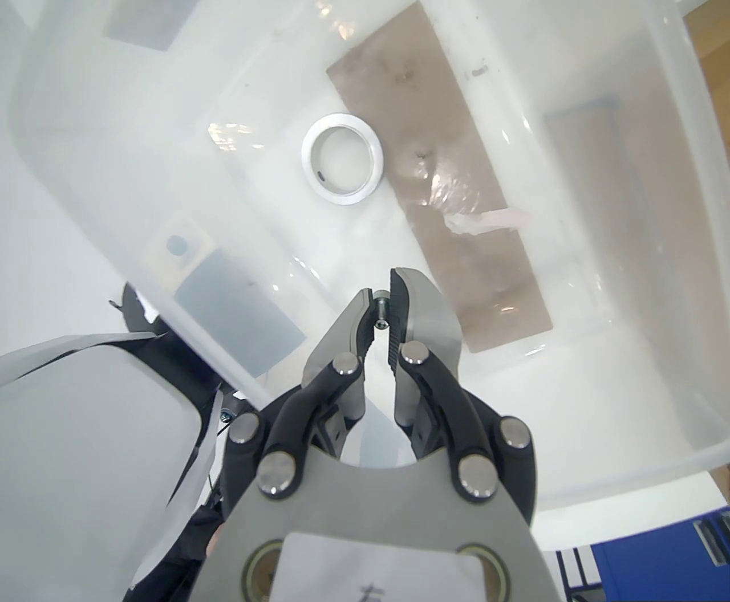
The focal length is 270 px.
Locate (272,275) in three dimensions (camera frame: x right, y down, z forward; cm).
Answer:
(-7.8, -1.0, 20.9)

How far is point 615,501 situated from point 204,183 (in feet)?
1.656

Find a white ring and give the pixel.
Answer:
[341,158]

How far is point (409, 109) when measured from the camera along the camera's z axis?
0.152 metres

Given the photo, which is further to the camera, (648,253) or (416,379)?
(648,253)

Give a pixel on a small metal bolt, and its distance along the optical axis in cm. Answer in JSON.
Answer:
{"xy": [381, 313], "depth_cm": 12.2}

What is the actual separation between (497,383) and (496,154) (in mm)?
176

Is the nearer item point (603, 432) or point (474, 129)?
point (474, 129)

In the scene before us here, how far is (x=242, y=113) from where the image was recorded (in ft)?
0.545

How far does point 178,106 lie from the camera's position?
0.160m

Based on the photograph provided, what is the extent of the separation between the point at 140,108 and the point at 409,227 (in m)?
0.180

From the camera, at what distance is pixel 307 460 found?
62mm

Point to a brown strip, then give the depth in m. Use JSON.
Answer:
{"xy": [450, 187], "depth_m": 0.167}

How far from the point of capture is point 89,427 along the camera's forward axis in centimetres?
19.0

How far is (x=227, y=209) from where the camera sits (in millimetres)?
191

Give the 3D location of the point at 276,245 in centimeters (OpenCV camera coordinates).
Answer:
(-7.2, -3.2, 20.2)

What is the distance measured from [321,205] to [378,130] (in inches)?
2.31

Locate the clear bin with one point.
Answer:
[661, 269]

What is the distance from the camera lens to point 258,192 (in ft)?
0.614

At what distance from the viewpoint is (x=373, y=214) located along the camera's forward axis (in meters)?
0.182

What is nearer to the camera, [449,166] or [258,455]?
[258,455]
